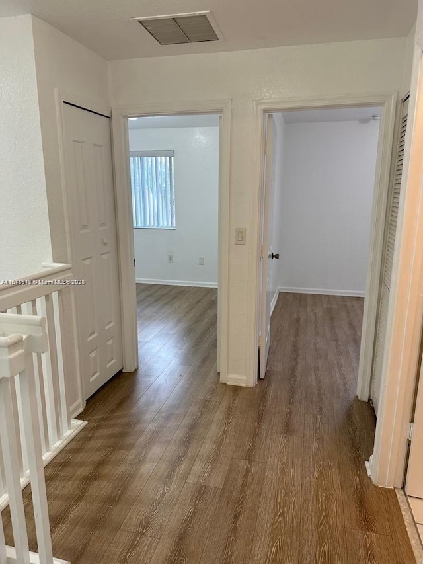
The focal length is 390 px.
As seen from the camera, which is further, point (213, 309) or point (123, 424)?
point (213, 309)

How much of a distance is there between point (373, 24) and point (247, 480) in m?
2.56

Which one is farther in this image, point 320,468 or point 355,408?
point 355,408

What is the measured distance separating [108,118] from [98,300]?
1319mm

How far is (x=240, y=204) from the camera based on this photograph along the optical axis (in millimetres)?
2773

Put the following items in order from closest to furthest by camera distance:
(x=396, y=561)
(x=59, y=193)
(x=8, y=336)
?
(x=8, y=336) → (x=396, y=561) → (x=59, y=193)

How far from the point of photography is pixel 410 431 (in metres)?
1.91

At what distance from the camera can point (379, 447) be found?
1982mm

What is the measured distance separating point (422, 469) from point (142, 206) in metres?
5.40

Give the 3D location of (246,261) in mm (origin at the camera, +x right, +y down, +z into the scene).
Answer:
(254, -150, 2844)

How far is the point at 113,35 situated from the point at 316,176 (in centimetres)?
392

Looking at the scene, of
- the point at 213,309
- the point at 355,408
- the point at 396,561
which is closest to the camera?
the point at 396,561

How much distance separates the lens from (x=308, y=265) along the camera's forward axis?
5902mm

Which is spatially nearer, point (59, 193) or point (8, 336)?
point (8, 336)

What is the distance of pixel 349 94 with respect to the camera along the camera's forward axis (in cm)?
245

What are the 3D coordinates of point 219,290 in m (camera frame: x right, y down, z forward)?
(0.06, 0.07, 2.97)

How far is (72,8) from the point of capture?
1.95 metres

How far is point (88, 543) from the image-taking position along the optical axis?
1.67 m

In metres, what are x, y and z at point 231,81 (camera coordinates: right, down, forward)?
(0.14, -1.34, 2.60)

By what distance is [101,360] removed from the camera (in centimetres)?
293

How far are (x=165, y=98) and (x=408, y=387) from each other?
92.5 inches

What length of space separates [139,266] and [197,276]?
1.03 metres

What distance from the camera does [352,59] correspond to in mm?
2404
